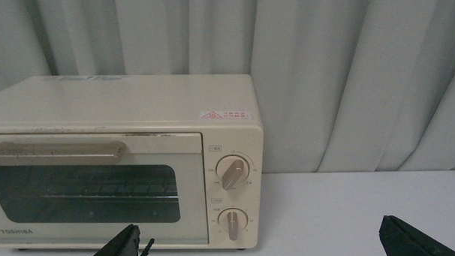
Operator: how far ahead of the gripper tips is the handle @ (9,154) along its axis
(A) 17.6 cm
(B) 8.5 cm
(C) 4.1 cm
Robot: A
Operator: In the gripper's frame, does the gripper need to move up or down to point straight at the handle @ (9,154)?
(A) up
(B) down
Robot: B
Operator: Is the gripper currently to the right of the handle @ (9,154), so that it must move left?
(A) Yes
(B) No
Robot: A
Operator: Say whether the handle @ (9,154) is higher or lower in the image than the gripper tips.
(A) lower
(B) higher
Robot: B
